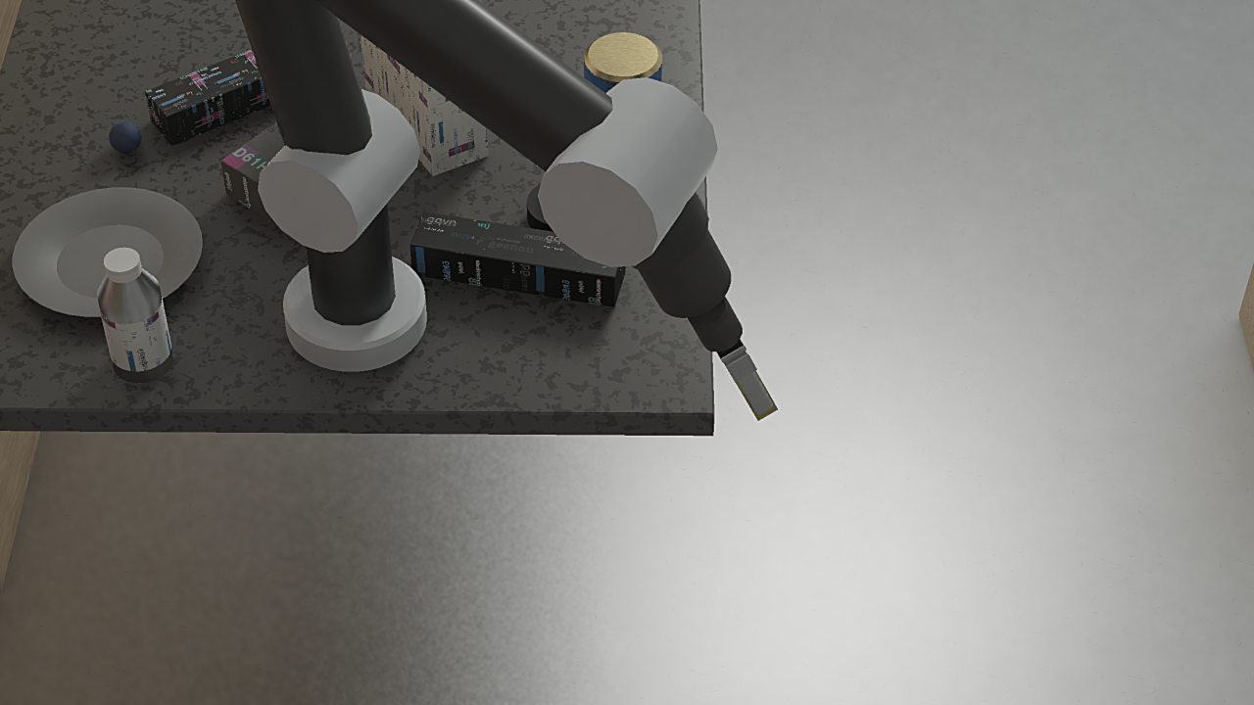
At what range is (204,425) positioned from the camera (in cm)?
194.9

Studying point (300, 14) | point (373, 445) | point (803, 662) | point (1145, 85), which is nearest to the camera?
point (300, 14)

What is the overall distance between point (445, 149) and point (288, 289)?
23.5 cm

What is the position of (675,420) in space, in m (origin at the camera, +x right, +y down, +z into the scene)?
(0.042, 0.059, 1.944)

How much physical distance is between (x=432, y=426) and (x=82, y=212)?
0.417 metres

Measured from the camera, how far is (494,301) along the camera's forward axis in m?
2.032

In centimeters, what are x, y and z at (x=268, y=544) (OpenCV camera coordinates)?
(-45.0, 24.2, 280.6)

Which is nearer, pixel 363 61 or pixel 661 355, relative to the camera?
pixel 661 355

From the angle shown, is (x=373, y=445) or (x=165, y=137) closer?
(x=165, y=137)

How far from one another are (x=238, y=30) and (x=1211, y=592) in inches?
53.96

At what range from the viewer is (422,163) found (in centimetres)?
215.9

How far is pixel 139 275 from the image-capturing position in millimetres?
1894

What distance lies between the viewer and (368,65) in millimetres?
2196

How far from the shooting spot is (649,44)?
6.943 ft

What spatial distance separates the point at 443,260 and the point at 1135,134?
5.416 ft

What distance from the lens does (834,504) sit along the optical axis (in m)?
2.860

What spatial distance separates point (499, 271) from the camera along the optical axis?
202.6 centimetres
